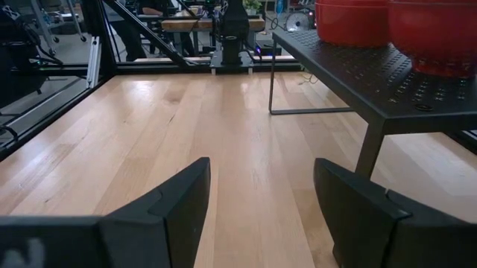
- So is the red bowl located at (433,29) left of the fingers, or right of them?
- The red bowl located at (433,29)? right.
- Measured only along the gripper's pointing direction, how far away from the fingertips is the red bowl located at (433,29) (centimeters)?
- About 10.1 centimeters along the axis.
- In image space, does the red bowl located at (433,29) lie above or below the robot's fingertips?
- The red bowl located at (433,29) appears above the robot's fingertips in the photo.
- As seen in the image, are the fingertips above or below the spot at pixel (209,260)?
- The fingertips appear above the spot at pixel (209,260) in the image.
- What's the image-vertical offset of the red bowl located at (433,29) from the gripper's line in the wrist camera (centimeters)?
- Shift 6.7 centimeters up to line up.
